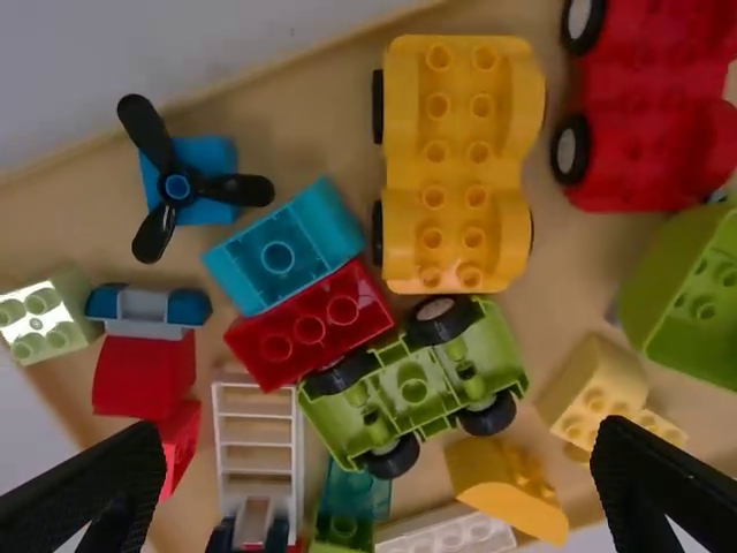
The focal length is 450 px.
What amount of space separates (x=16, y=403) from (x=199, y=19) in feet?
0.66

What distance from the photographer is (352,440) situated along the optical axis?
207 millimetres

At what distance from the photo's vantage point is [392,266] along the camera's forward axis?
0.554 ft

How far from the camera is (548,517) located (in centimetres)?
21.7

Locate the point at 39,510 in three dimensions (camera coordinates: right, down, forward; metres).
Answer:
(-0.047, 0.032, 0.062)

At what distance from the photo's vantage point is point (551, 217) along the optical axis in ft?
0.67

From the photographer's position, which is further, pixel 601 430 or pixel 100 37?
pixel 100 37

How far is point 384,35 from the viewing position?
173 millimetres

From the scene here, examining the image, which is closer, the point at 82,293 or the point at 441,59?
the point at 441,59

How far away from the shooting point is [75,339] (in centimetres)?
18.7

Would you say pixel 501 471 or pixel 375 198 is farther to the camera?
pixel 501 471

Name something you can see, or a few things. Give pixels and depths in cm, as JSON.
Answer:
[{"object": "upturned green chassis", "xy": [413, 391], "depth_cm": 20.2}, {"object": "red brick", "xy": [309, 326], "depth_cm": 18.4}, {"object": "teal brick", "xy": [282, 247], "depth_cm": 17.5}, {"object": "light yellow block", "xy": [599, 393], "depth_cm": 20.9}]

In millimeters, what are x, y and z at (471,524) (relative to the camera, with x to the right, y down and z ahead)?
(50, 130, 238)

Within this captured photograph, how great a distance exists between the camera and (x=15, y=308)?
0.592 feet

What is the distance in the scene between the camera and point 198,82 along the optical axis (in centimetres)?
17.9

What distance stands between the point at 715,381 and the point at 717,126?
9.8 cm

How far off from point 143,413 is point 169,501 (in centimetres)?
8.5

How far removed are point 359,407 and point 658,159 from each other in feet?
0.51
